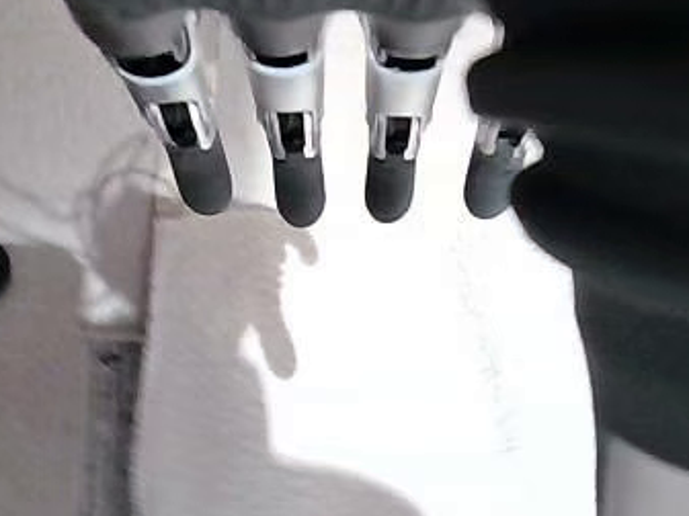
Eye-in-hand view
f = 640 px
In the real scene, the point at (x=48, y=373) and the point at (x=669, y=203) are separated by 59.1cm, point to point.
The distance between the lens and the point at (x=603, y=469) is 8.7cm.
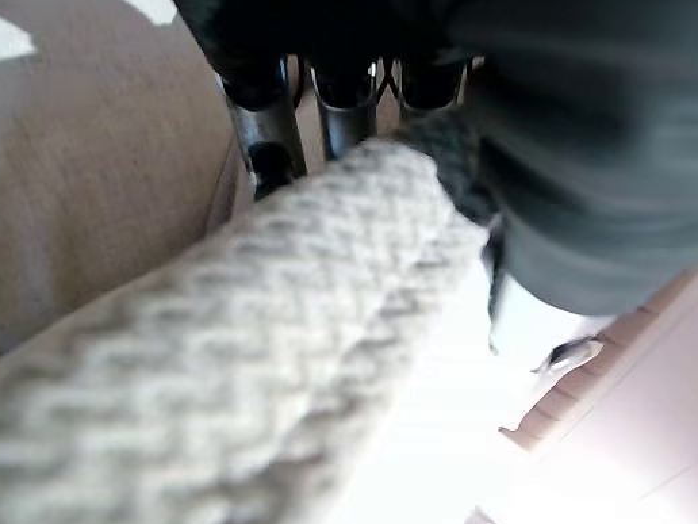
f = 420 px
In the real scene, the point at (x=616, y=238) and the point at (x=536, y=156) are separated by 2.2cm, point to point.
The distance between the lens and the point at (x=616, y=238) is 7.7cm.
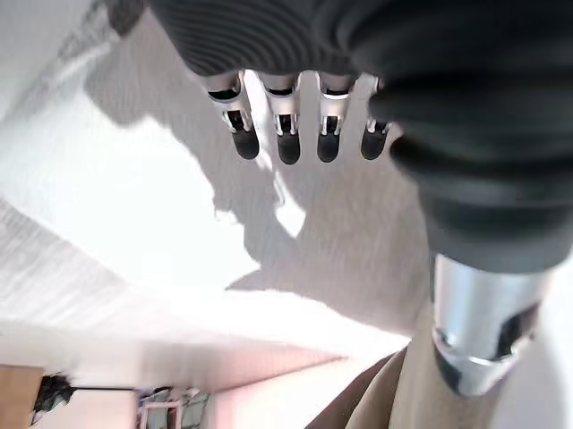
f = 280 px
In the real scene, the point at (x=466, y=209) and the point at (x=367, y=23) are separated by 4.8cm, point to point.
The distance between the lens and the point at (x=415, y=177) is 7.1cm.
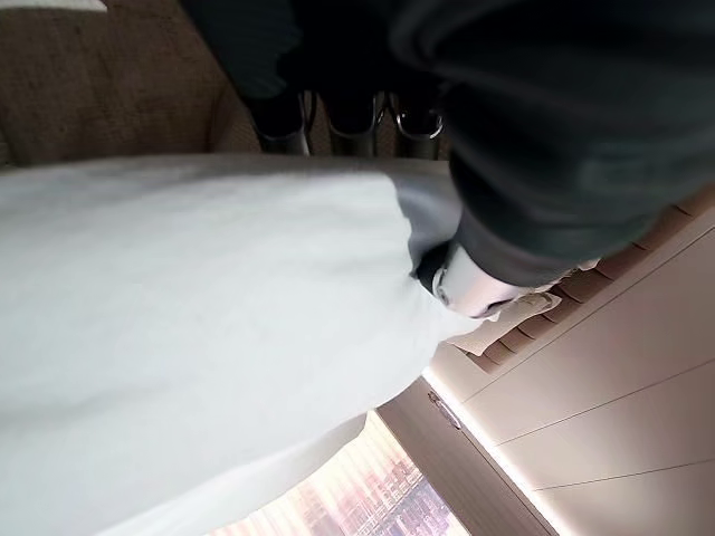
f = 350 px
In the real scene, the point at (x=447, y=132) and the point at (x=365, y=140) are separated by 5.5cm, point to point.
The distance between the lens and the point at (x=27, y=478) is 10.7cm.
